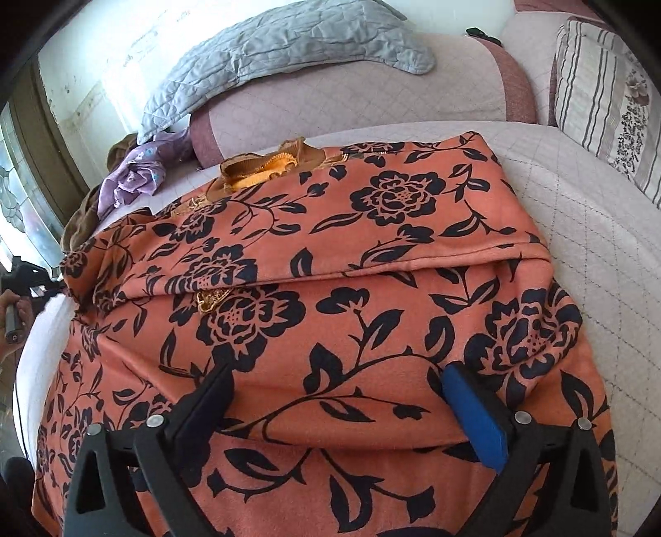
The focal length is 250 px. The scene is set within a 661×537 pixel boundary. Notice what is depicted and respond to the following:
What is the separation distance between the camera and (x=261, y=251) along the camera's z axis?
17.5 cm

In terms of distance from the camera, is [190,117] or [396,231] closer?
[396,231]

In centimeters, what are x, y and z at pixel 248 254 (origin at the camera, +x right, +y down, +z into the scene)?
(-5.8, -2.5, 17.6)

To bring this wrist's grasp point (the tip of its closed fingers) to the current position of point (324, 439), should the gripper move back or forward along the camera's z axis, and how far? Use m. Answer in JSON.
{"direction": "back", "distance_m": 0.041}

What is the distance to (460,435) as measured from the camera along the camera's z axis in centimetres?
8.2

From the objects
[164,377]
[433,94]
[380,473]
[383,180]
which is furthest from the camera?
[433,94]

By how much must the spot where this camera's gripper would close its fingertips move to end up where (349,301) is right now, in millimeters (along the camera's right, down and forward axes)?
(10, -30, 12)

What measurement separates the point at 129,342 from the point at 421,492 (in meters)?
0.22

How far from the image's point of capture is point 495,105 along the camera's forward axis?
1.059 feet

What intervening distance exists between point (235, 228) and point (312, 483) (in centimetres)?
19.7

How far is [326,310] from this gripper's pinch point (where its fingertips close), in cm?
2.7

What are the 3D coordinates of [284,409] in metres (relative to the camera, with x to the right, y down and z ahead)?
(-0.020, 0.052, 0.100)

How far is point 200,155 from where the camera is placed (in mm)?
454

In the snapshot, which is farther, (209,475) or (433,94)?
(433,94)

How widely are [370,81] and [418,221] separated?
0.38 metres

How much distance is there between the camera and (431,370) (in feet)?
0.36

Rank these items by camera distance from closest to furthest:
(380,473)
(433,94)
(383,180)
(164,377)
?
1. (380,473)
2. (164,377)
3. (383,180)
4. (433,94)

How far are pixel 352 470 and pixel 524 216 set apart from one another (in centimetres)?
17.9

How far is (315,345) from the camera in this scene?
131mm

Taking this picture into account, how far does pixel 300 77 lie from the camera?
344mm

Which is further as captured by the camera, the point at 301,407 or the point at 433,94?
the point at 433,94

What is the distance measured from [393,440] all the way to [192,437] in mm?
75

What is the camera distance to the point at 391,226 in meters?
0.17

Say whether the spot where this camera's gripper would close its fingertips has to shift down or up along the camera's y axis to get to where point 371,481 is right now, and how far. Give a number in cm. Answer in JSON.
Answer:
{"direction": "down", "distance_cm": 4.1}

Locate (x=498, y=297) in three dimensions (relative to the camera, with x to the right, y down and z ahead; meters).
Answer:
(0.093, 0.005, 0.118)

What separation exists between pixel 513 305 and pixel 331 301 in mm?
103

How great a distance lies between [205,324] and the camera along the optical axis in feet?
0.51
